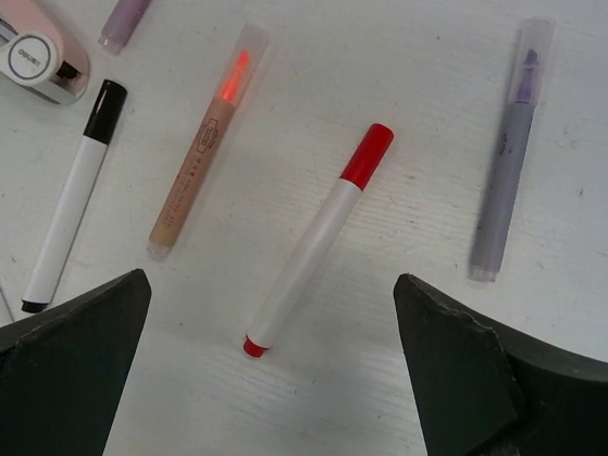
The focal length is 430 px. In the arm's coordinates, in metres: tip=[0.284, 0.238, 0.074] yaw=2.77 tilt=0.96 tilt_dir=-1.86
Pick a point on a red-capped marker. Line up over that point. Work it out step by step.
Red-capped marker: pixel (315, 243)
Where the gripper would land: (288, 280)
Gap right in the image ≈ 0.012 m
Gap up in the image ≈ 0.018 m
Image right, in the arm's axes = (cos(yaw), sin(yaw)) = (cos(2.77), sin(2.77)) = (-0.932, 0.363)
Image up, in the arm's axes = (-sin(yaw), cos(yaw)) = (-0.363, -0.932)
Move = gap right × image right + gap up × image up = 0.012 × (-0.932, 0.363) + 0.018 × (-0.363, -0.932) = (-0.018, -0.012) m
Goal = tip + move = (0.284, 0.238) + (-0.018, -0.012) = (0.266, 0.226) m
Length of the move = √((-0.018)² + (-0.012)²) = 0.022 m
Lined up already (within 0.02 m)? 0.022 ≥ 0.02, so no
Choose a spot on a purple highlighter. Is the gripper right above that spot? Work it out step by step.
Purple highlighter: pixel (506, 149)
Where the gripper would land: (288, 280)
Gap right in the image ≈ 0.098 m
Gap up in the image ≈ 0.059 m
Image right, in the arm's axes = (cos(yaw), sin(yaw)) = (cos(2.77), sin(2.77)) = (-0.932, 0.363)
Image up, in the arm's axes = (-sin(yaw), cos(yaw)) = (-0.363, -0.932)
Move = gap right × image right + gap up × image up = 0.098 × (-0.932, 0.363) + 0.059 × (-0.363, -0.932) = (-0.113, -0.019) m
Goal = tip + move = (0.284, 0.238) + (-0.113, -0.019) = (0.171, 0.219) m
Length of the move = √((-0.113)² + (-0.019)²) = 0.115 m
Lined up (within 0.02 m)? 0.115 ≥ 0.02, so no
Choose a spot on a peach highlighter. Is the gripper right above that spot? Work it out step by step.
Peach highlighter: pixel (207, 145)
Where the gripper would land: (288, 280)
Gap right in the image ≈ -0.039 m
Gap up in the image ≈ 0.063 m
Image right, in the arm's axes = (cos(yaw), sin(yaw)) = (cos(2.77), sin(2.77)) = (-0.932, 0.363)
Image up, in the arm's axes = (-sin(yaw), cos(yaw)) = (-0.363, -0.932)
Move = gap right × image right + gap up × image up = -0.039 × (-0.932, 0.363) + 0.063 × (-0.363, -0.932) = (0.013, -0.073) m
Goal = tip + move = (0.284, 0.238) + (0.013, -0.073) = (0.297, 0.165) m
Length of the move = √(0.013² + (-0.073)²) = 0.074 m
Lined up (within 0.02 m)? 0.074 ≥ 0.02, so no
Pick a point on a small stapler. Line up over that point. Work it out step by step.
Small stapler: pixel (22, 40)
Where the gripper would land: (288, 280)
Gap right in the image ≈ -0.121 m
Gap up in the image ≈ 0.110 m
Image right, in the arm's axes = (cos(yaw), sin(yaw)) = (cos(2.77), sin(2.77)) = (-0.932, 0.363)
Image up, in the arm's axes = (-sin(yaw), cos(yaw)) = (-0.363, -0.932)
Move = gap right × image right + gap up × image up = -0.121 × (-0.932, 0.363) + 0.110 × (-0.363, -0.932) = (0.073, -0.146) m
Goal = tip + move = (0.284, 0.238) + (0.073, -0.146) = (0.357, 0.092) m
Length of the move = √(0.073² + (-0.146)²) = 0.163 m
Lined up already (within 0.02 m)? 0.163 ≥ 0.02, so no
